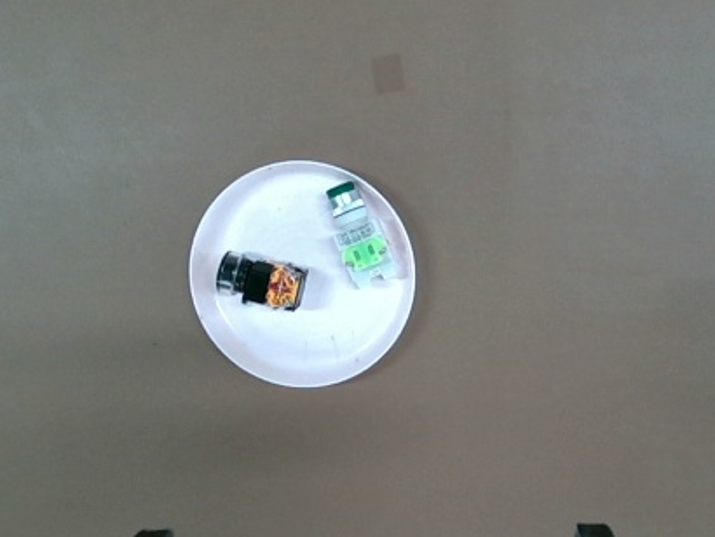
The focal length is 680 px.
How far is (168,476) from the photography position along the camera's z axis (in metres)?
0.608

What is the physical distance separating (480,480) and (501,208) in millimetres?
233

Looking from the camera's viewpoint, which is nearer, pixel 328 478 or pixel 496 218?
pixel 496 218

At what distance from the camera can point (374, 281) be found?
1.845ft

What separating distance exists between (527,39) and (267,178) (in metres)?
0.236

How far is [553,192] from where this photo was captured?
538 millimetres

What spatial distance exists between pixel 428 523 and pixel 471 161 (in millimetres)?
313

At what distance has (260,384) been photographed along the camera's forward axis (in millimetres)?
589

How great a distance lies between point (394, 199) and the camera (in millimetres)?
557

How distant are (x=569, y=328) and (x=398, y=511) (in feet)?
0.711

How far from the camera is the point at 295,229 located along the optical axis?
568 millimetres

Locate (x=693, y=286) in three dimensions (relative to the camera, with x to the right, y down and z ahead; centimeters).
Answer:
(27.5, 1.5, 52.8)

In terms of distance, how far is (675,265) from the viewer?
0.529m

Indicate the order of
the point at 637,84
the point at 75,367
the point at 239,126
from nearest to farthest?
the point at 637,84 < the point at 239,126 < the point at 75,367

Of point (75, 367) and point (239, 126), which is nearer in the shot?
point (239, 126)

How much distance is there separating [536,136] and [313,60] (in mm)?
191

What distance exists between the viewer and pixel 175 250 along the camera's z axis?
0.588 metres

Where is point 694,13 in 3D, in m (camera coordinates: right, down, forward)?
(0.265, -0.201, 0.509)

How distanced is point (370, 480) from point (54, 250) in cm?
33.5

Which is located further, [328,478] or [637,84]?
[328,478]

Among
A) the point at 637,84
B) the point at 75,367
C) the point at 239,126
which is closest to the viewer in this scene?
the point at 637,84

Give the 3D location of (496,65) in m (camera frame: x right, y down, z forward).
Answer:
(0.111, -0.162, 0.535)

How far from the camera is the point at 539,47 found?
20.83 inches
